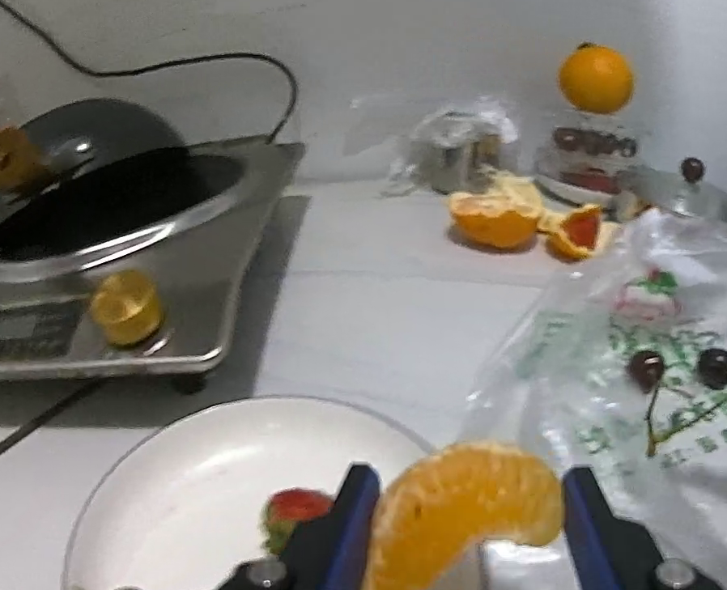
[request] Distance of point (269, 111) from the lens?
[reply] 643 millimetres
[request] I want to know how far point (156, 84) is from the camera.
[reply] 602 millimetres
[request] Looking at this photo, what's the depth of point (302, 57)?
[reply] 613 millimetres
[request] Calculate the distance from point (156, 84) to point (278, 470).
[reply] 580 millimetres
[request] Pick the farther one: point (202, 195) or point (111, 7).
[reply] point (111, 7)
